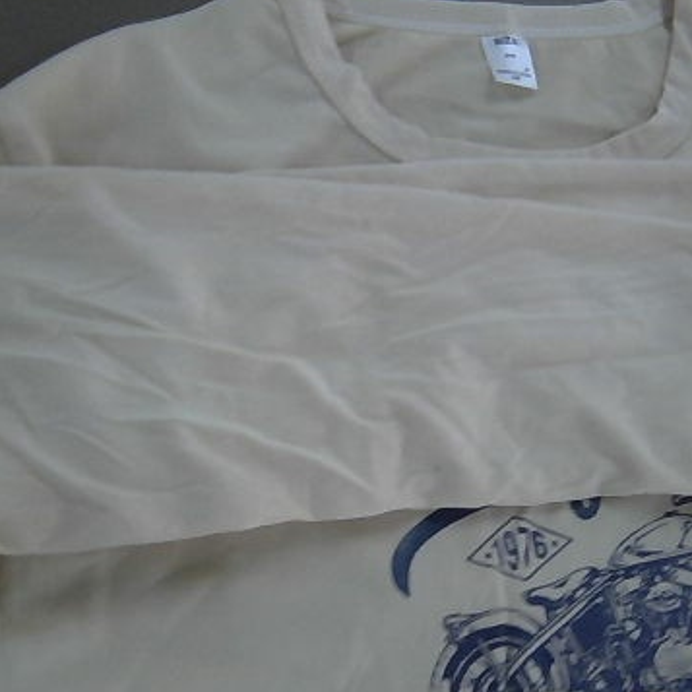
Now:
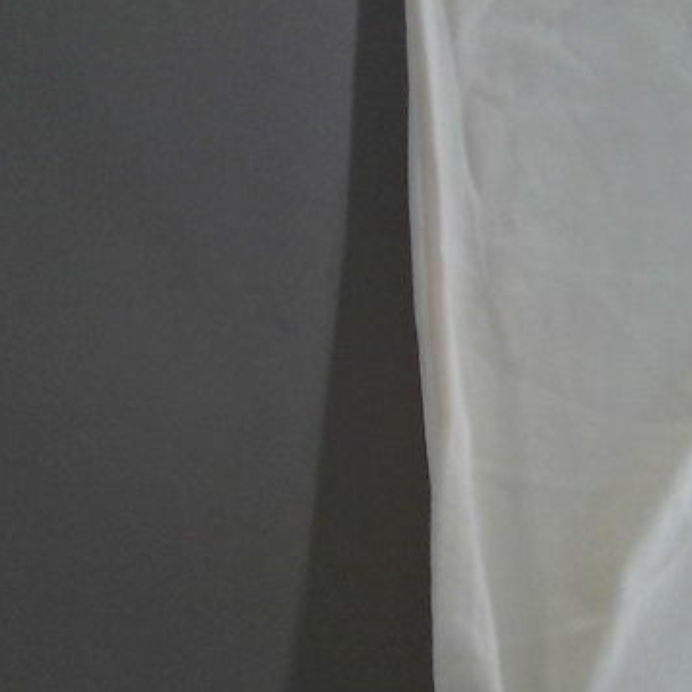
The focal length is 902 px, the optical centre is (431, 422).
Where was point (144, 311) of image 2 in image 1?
out of view
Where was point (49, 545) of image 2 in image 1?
out of view
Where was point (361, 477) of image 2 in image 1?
out of view
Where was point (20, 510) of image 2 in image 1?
out of view
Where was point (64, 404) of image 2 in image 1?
out of view
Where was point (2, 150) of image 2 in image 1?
out of view
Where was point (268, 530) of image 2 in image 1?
out of view
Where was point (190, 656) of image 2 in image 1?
out of view
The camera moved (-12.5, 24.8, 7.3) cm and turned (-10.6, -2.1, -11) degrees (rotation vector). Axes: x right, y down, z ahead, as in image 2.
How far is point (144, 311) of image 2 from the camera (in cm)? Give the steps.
Same point in image 1: out of view, so can't triangulate
Depth ~ 17.8 cm
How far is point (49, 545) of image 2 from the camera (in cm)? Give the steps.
Same point in image 1: out of view, so can't triangulate
Depth ~ 17.3 cm
